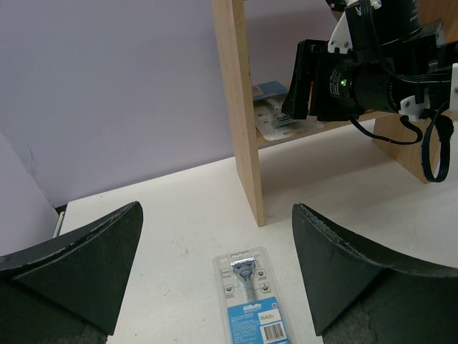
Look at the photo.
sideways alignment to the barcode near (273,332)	Right: 0.071 meters
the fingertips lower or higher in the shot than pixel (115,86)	Lower
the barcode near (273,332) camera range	0.407 meters
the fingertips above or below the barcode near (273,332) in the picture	Above
